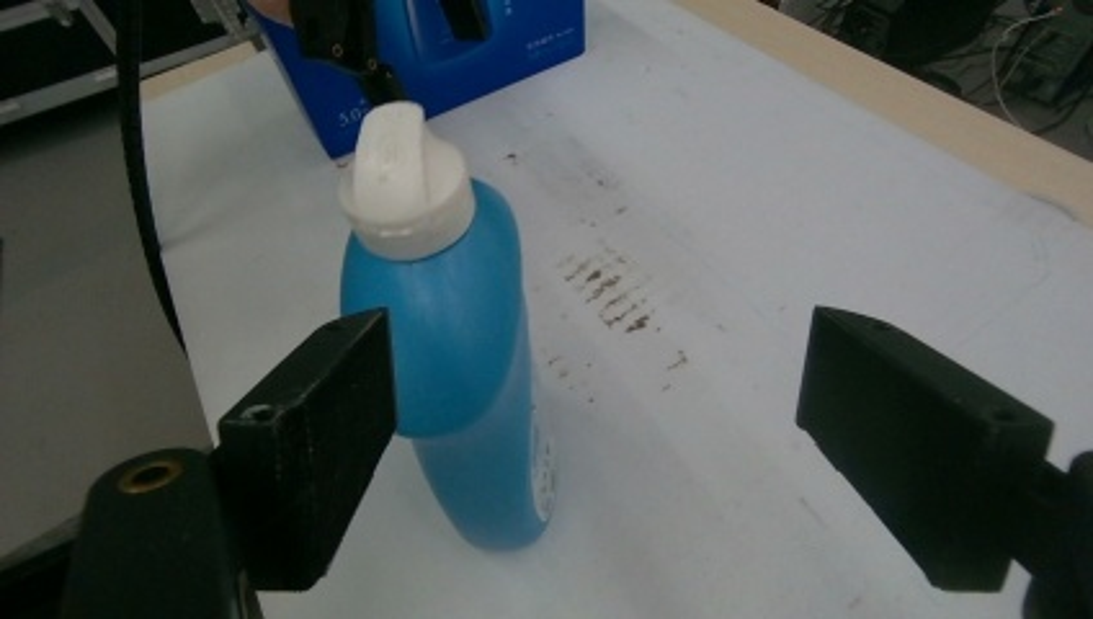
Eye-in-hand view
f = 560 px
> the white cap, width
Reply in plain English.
Approximately 3 centimeters.
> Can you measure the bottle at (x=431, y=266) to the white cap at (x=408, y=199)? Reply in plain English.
Somewhere around 2 centimeters.
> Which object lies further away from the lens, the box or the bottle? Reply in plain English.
The box is more distant.
